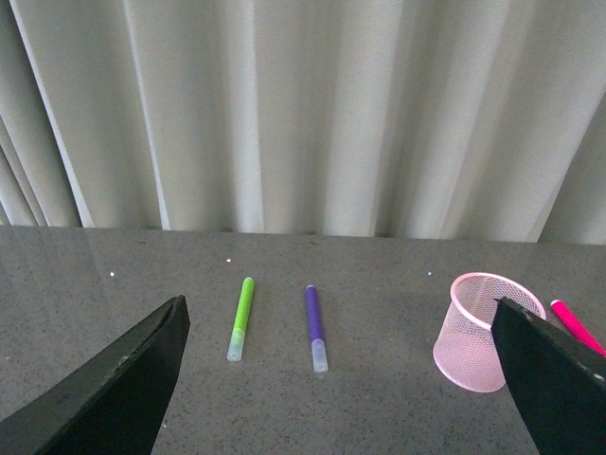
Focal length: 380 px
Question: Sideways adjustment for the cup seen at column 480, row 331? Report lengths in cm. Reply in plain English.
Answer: The side-to-side move that centers the gripper on the cup seen at column 480, row 331 is 16.0 centimeters to the right.

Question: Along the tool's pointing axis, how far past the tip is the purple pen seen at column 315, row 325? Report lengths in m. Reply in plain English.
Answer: The fingertips would draw even with the purple pen seen at column 315, row 325 after a forward move of 0.267 meters.

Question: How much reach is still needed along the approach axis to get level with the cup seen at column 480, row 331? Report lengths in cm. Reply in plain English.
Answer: Ignoring sideways offset, the cup seen at column 480, row 331 is ahead of the fingertips along the gripper's axis by 18.4 centimeters.

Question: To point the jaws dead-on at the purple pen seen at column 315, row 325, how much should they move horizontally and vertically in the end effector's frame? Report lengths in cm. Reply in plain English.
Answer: To center the purple pen seen at column 315, row 325 on the tool axis, the gripper moves 0.7 centimeters to the right and 26.0 centimeters down.

